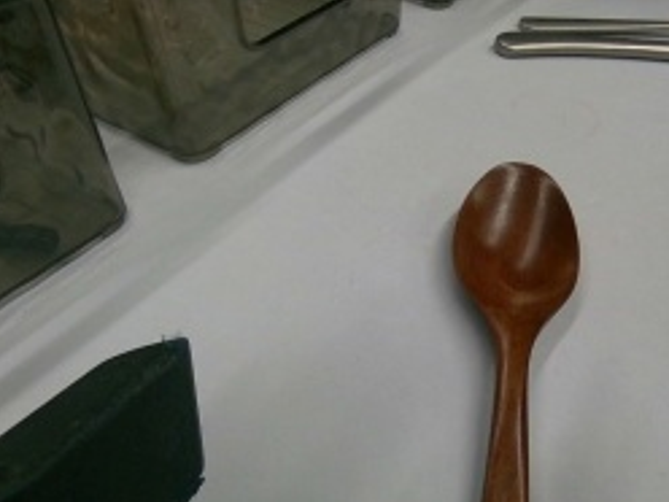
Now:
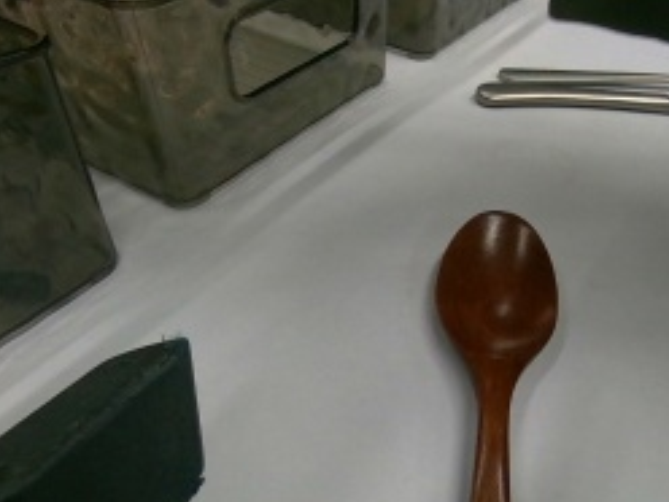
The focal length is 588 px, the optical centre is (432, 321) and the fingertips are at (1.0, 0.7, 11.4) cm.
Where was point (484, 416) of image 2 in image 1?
[502, 373]
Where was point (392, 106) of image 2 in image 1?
[408, 57]
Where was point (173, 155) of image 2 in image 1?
[182, 106]
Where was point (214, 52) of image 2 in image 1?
out of view
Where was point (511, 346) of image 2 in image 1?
[531, 301]
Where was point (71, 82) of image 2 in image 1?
[75, 29]
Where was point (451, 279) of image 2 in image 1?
[468, 233]
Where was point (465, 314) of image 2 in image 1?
[482, 269]
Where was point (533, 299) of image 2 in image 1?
[554, 254]
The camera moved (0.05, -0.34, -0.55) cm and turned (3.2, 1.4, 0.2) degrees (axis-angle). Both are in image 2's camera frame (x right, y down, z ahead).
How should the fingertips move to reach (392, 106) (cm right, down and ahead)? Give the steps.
Same point in image 1: (408, 57)
Lens distortion: small
With the camera's turn undone = (408, 57) rotated by (-3.2, -1.4, -0.2) degrees = (393, 95)
Parallax in y = 95 − 106 = -11 px
Pixels from centre = 95 − 321 = -226 px
Depth = (focal length × move down − pixels from centre × move ahead) / parallax = (588 × (-0.34) − (-226) × (-0.55)) / (-11) = (-199.92 − 124.3) / (-11) = -324.22 / (-11) = 29.5 cm
Right of the camera = (x − centre x) × depth / focal length = (392 − 432) × 29.5 / 588 = -2.0 cm
Down from the camera = (y − centre y) × depth / focal length = (106 − 321) × 29.5 / 588 = -10.8 cm
From the fingertips = (right, down, depth) − fingertips = (-2.0, -10.8, 29.5) − (1.0, 0.7, 11.4) = (-3.0, -11.5, 18.1) cm
Would closing now pinch that exact spot? no
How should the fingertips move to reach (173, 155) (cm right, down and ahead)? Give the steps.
Same point in image 1: (182, 106)
Lens distortion: small
With the camera's turn undone = (182, 106) rotated by (-3.2, -1.4, -0.2) degrees = (169, 141)
Parallax in y = 141 − 155 = -14 px
Pixels from centre = 141 − 321 = -180 px
Depth = (focal length × move down − pixels from centre × move ahead) / parallax = (588 × (-0.34) − (-180) × (-0.55)) / (-14) = (-199.92 − 99) / (-14) = -298.92 / (-14) = 21.4 cm
Right of the camera = (x − centre x) × depth / focal length = (173 − 432) × 21.4 / 588 = -9.4 cm
Down from the camera = (y − centre y) × depth / focal length = (155 − 321) × 21.4 / 588 = -6.0 cm
From the fingertips = (right, down, depth) − fingertips = (-9.4, -6.0, 21.4) − (1.0, 0.7, 11.4) = (-10.4, -6.7, 10.0) cm
Would closing now pinch that exact spot? no
